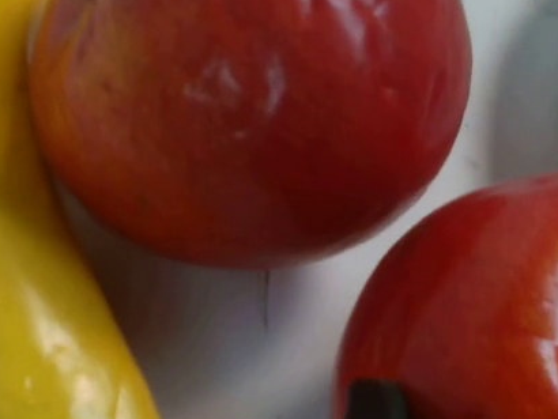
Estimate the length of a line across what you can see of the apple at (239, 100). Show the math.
Physical size ~ 7.7 cm
Edges: (31, 100), (467, 100)
Size in the image = 467 - 31 = 436 px
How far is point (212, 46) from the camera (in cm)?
12.0
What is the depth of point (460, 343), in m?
0.11
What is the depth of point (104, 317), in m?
0.15
